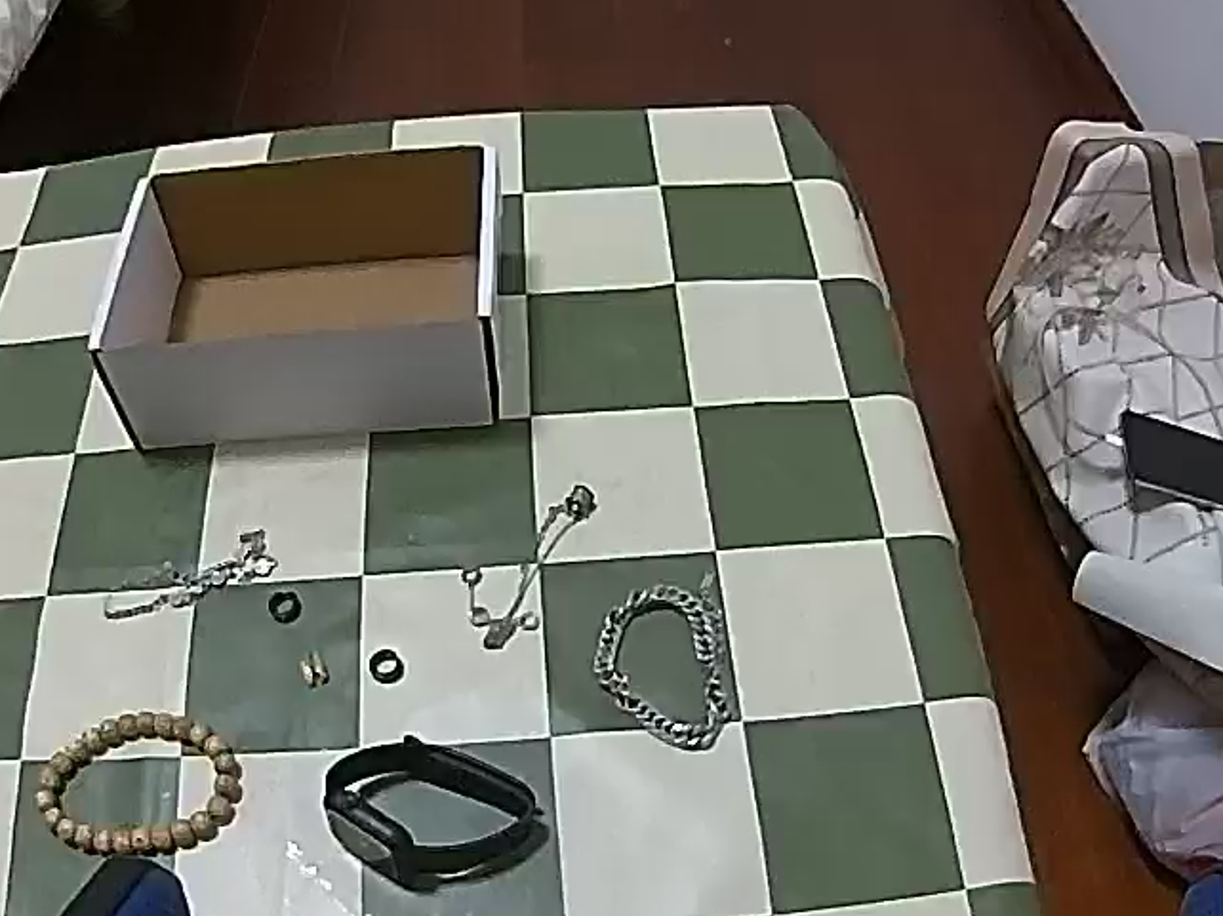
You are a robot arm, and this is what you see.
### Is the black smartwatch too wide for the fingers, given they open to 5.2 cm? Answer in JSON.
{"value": true}

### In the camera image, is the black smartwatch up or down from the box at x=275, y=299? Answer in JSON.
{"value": "down"}

